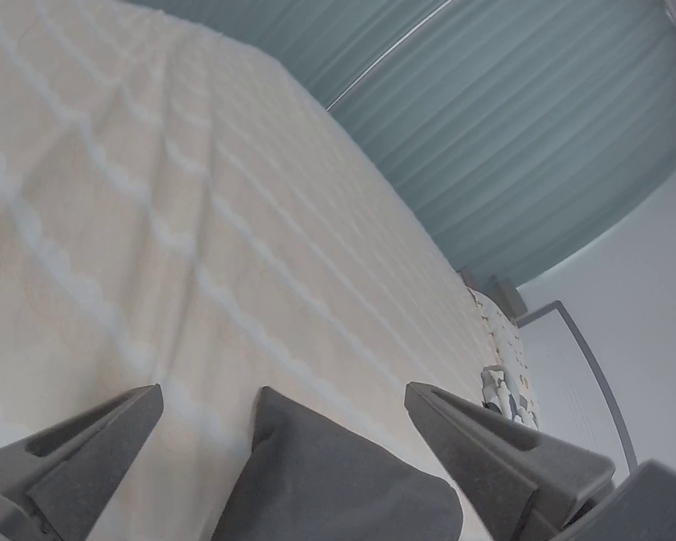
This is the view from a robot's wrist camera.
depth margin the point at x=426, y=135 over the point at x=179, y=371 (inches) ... 47.7
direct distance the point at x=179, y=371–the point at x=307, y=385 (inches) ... 4.2
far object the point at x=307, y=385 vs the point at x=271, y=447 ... point at x=307, y=385
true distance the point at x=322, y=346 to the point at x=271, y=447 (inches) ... 4.4
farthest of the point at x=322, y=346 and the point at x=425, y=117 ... point at x=425, y=117
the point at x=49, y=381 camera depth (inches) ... 2.6
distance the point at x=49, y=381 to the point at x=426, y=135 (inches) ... 63.2
